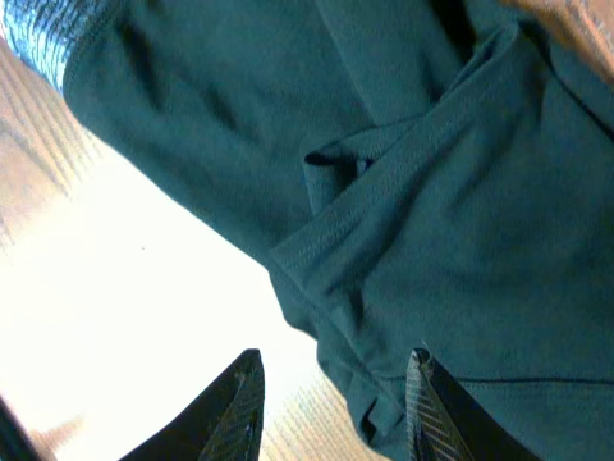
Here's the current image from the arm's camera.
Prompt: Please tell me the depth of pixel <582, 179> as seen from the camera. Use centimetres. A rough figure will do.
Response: 15 cm

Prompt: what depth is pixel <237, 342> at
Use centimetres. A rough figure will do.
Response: 25 cm

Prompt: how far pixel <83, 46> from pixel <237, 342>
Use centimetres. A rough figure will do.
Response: 17 cm

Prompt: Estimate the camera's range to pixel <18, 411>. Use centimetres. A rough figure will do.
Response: 36 cm

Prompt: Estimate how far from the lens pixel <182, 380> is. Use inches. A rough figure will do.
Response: 11 in

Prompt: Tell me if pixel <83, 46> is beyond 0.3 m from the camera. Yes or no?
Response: no

